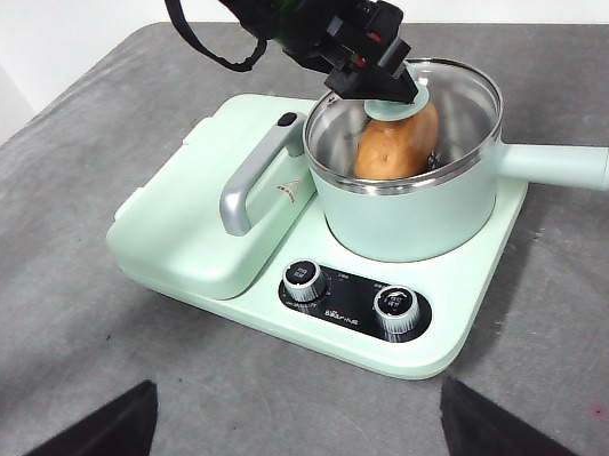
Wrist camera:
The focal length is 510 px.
Operator: If the frame stays fixed, which way must the picture move to put the pot seen at <417, 217> in the centre, left or right? Format: JSON
Robot: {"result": "left"}
Operator: A bar sliding in from the right side of the image would reach which one last, the silver handle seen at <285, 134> or the orange-brown potato? Format: JSON
Robot: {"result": "the silver handle"}
Operator: Suppose someone pokes the pot seen at <417, 217> so it slides left in the picture; does it go away from the centre or toward the centre of the frame? Format: JSON
Robot: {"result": "toward the centre"}
Operator: If this photo were flipped top to bottom, would the orange-brown potato appear to the left or right of the silver handle? Format: JSON
Robot: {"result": "right"}
